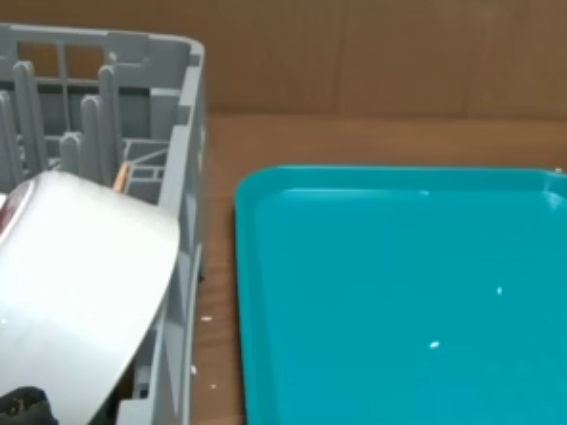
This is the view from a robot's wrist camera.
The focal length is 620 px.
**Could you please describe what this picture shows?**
A white, rounded dish or container is tilted in a grey plastic rack beside an empty-looking teal tray with a few small white bits on it.

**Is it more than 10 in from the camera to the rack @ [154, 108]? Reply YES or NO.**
YES

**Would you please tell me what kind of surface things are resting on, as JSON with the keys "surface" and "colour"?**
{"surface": "flat tabletop or counter", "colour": "brown"}

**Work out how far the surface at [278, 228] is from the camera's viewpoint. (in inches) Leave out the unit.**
17.3

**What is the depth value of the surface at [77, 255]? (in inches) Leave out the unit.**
8.3

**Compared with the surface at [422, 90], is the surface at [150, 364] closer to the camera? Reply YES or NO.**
YES

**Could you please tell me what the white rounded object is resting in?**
The grey plastic rack

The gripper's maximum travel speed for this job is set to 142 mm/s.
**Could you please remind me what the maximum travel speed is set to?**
142 mm/s

